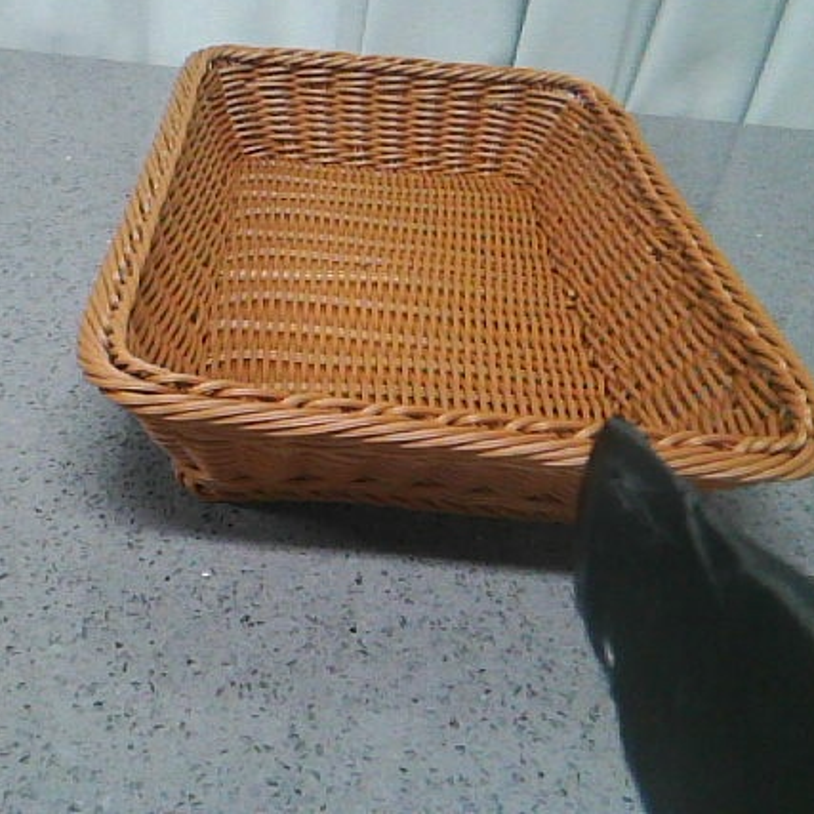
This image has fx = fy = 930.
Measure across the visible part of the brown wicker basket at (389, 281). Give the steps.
Physical size ≈ 24.1 cm
Edges: (102, 265), (757, 304)
Size in the image = √((757 - 102)² + (304 - 265)²) = 656 px
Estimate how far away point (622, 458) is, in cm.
9.7
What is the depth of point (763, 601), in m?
0.075
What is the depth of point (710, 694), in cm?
8.1
